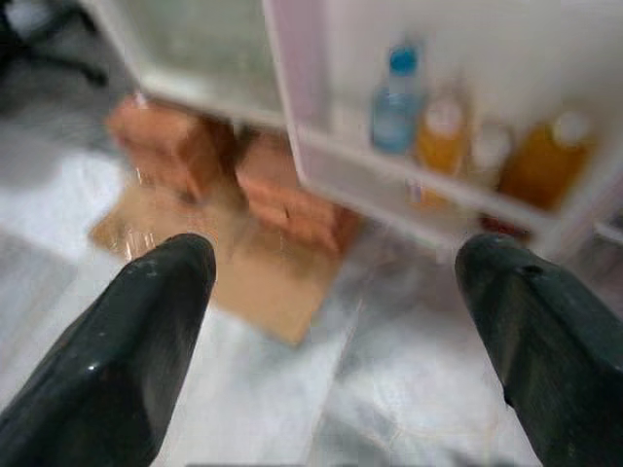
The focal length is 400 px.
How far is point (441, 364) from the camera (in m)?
0.750
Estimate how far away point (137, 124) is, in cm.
85.9
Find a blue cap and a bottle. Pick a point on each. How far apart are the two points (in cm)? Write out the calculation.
Blue cap: at (403, 58), depth ~ 41.5 cm
Bottle: at (399, 96), depth ~ 45.4 cm
Offset across the image ~ 2.7 cm
Depth offset = 45.4 - 41.5 = 3.9 cm
Total distance = sqrt(offset across the image**2 + depth offset**2) = sqrt(2.7**2 + 3.9**2) = 4.7 cm
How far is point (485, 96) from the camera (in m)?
0.440
